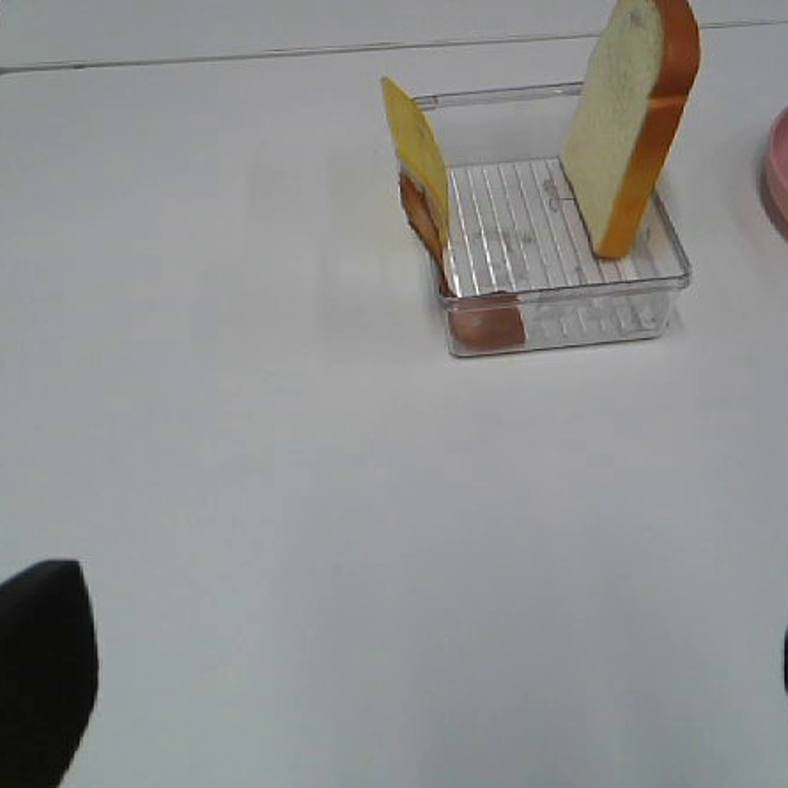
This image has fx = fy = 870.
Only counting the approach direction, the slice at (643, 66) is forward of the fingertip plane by 39.2 cm.
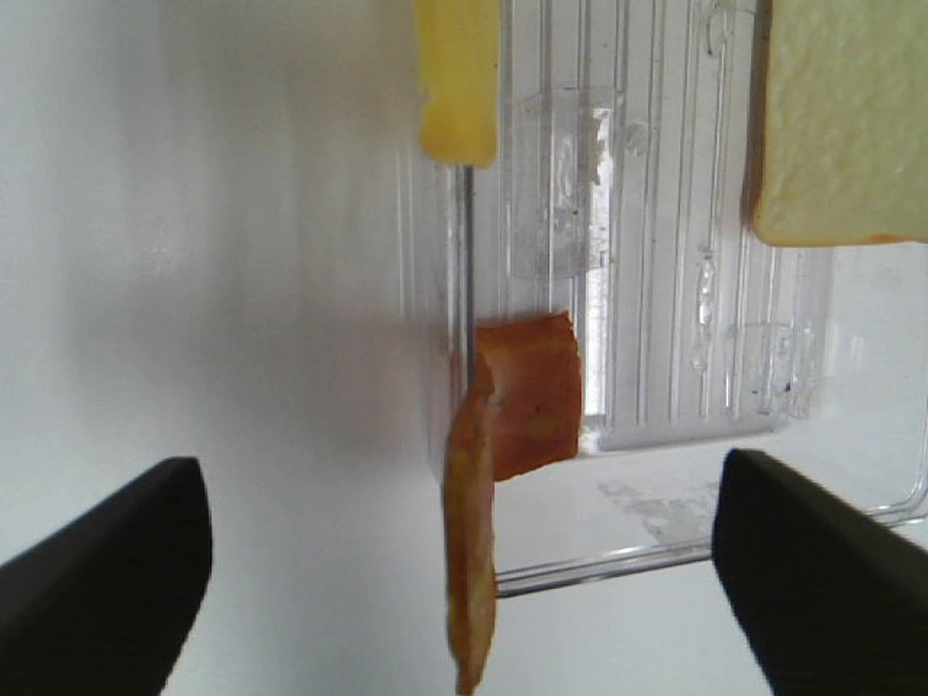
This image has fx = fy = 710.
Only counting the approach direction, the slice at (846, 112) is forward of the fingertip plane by 8.4 cm.
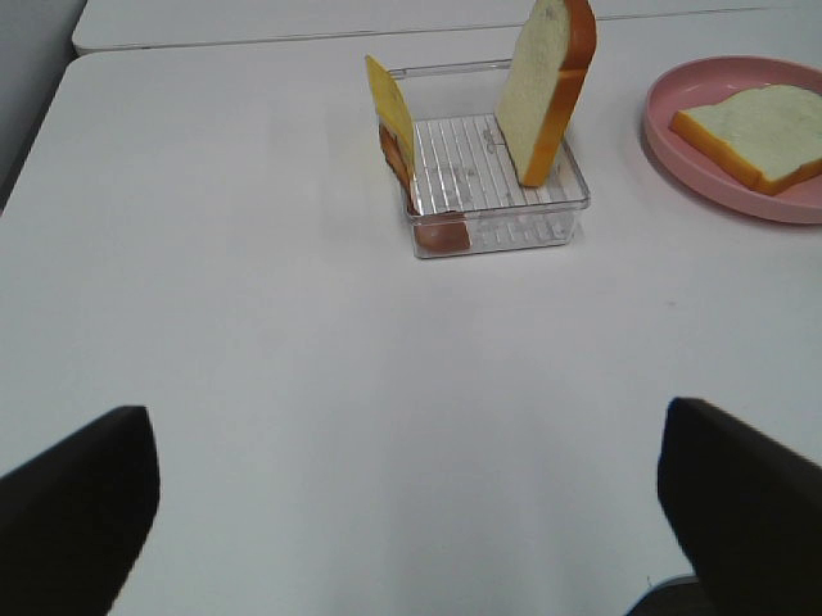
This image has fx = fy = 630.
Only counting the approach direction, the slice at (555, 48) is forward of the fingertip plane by 39.2 cm.
